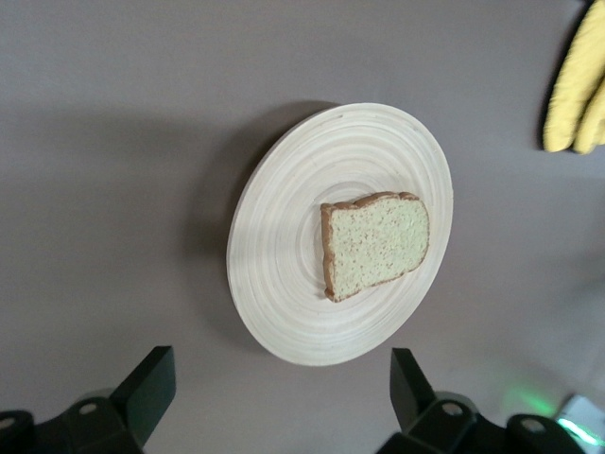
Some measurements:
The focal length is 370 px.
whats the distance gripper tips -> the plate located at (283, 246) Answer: Approximately 232 millimeters.
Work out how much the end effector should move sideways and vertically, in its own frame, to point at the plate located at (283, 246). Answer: Left 14 millimeters and up 26 millimeters.
